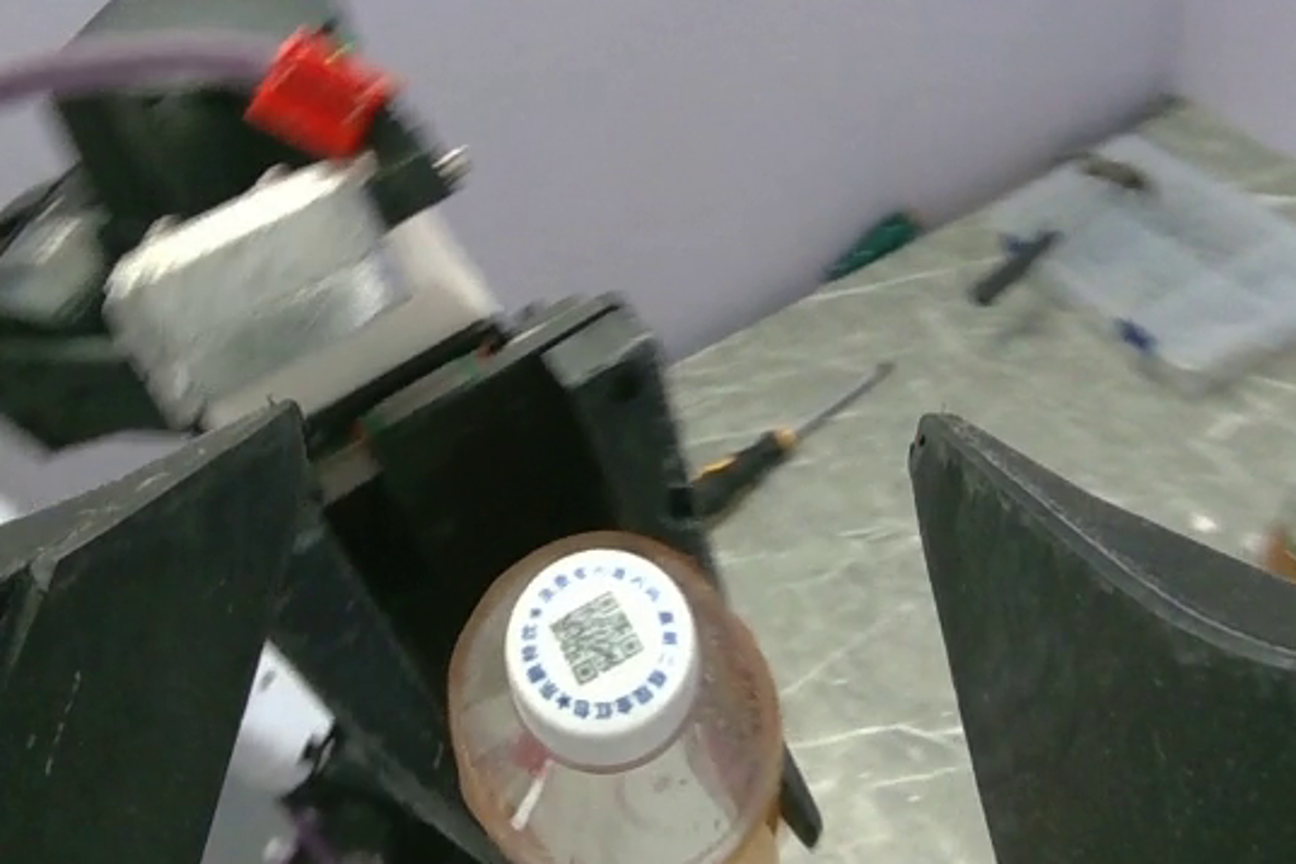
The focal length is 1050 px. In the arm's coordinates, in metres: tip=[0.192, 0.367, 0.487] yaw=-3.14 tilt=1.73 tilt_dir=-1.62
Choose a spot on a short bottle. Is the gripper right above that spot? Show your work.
Short bottle: pixel (614, 713)
Spot straight below the gripper: (734, 685)
Gap right in the image ≈ -0.015 m
Gap up in the image ≈ -0.015 m
Image right, in the arm's axes = (cos(yaw), sin(yaw)) = (cos(-3.14), sin(-3.14)) = (-1.000, -0.002)
Image up, in the arm's axes = (-sin(yaw), cos(yaw)) = (0.002, -1.000)
Move = gap right · image right + gap up · image up = -0.015 · (-1.000, -0.002) + (-0.015) · (0.002, -1.000) = (0.015, 0.015) m
New position = tip + move = (0.192, 0.367) + (0.015, 0.015) = (0.207, 0.382) m
Length of the move = √(0.015² + 0.015²) = 0.021 m
Lined up (within 0.02 m)? 0.021 ≥ 0.02, so no
